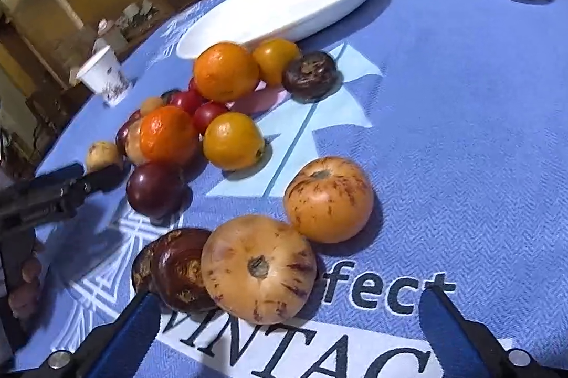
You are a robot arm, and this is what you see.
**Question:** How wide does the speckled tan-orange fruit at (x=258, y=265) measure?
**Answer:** About 4.6 centimetres.

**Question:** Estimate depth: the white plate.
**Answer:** About 35.8 centimetres.

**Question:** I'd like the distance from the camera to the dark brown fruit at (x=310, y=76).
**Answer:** About 20.9 centimetres.

